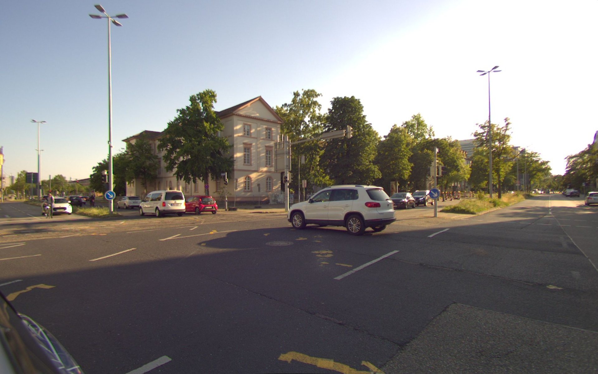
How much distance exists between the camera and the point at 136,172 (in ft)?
191

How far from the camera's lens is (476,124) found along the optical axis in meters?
38.3

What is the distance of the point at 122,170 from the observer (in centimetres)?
5964

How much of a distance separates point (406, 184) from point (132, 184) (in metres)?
59.8

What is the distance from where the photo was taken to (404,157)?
5544cm

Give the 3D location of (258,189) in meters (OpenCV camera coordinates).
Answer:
(-4.39, 0.42, 38.57)

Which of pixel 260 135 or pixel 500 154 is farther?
pixel 260 135

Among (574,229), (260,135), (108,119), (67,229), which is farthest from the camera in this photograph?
(260,135)

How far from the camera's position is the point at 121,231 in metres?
12.2

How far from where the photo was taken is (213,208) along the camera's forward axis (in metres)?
23.7

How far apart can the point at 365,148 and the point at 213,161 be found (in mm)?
21613

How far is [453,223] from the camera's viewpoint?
46.9ft

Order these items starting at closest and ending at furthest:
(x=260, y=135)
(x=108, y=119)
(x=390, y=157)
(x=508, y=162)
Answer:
(x=108, y=119)
(x=508, y=162)
(x=260, y=135)
(x=390, y=157)

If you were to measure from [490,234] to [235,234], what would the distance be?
8.57m

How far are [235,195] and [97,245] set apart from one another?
3516cm

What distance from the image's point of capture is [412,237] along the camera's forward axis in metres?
9.78

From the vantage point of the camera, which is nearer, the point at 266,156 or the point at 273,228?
the point at 273,228

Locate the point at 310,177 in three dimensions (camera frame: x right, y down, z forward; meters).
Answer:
(2.74, -1.36, 52.69)

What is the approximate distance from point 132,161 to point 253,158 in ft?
90.5

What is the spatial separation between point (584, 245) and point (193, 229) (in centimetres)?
1264

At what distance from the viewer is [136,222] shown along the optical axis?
1653cm

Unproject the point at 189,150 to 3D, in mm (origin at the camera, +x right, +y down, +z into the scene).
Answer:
(-13137, -4312, 38811)

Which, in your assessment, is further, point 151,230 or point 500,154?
point 500,154
